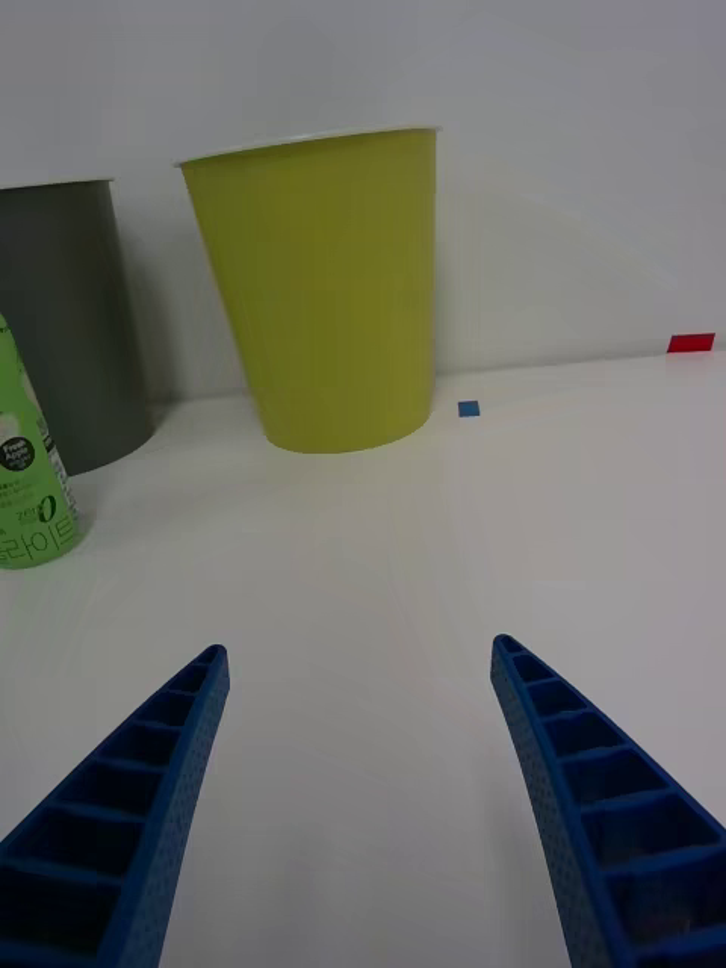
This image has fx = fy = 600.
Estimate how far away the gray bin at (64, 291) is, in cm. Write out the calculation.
Actual span ≈ 22.7 cm
Edges: (43, 185), (94, 468)
Apparent span = sqrt((94 - 43)^2 + (468 - 185)^2) = 288 px
Depth = focal length * actual span / apparent span = 600 * 22.7 / 288 = 47.3 cm
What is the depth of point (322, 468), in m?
0.473
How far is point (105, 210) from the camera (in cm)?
48.2
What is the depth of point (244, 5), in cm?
49.0
